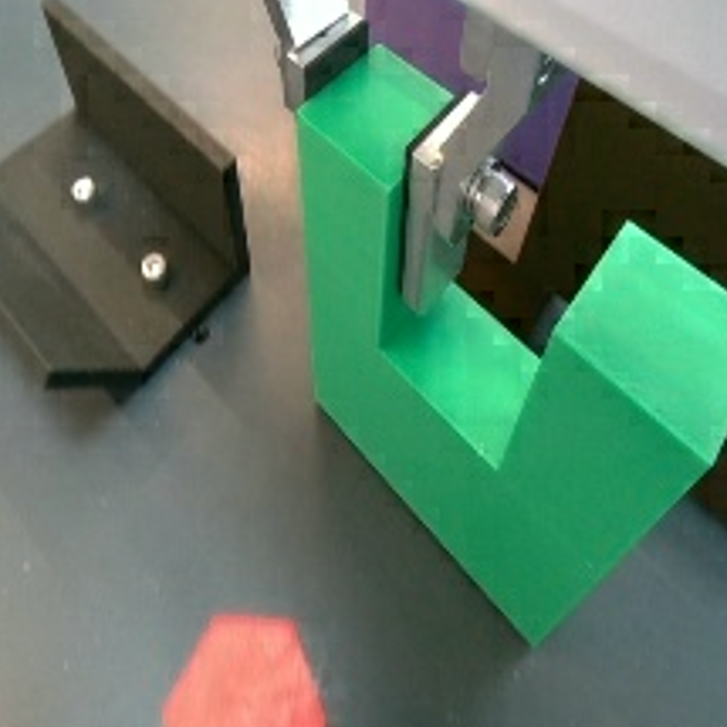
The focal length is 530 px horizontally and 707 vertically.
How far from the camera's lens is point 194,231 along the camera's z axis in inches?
9.01

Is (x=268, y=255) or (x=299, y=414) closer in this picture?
(x=299, y=414)

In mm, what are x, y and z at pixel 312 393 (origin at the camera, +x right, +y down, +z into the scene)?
(-21, 9, 213)

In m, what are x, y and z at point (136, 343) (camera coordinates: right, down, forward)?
(-0.089, -0.006, 0.205)

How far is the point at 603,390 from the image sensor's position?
0.102m

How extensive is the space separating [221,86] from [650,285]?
242 millimetres

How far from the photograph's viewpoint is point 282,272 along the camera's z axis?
23.1 cm

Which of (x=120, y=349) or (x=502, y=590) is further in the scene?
(x=120, y=349)

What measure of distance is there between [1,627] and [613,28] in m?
0.203

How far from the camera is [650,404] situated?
0.315ft

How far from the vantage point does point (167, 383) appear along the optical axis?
206 mm

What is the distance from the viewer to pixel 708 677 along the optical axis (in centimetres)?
17.4

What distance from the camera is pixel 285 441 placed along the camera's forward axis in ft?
0.652

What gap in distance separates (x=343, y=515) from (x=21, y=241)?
0.158 m

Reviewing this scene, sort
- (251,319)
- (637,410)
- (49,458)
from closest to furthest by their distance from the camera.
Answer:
(637,410), (49,458), (251,319)

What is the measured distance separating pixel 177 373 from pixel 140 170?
8.1cm

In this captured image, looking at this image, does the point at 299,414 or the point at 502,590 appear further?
the point at 299,414

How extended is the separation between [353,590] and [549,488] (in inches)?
3.05

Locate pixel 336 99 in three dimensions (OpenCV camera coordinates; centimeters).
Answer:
(-0.7, -4.9, 13.0)

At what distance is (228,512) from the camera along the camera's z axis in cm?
18.6

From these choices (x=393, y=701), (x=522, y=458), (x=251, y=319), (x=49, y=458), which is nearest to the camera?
(x=522, y=458)

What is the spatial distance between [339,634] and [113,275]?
143mm

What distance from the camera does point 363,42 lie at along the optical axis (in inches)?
5.36
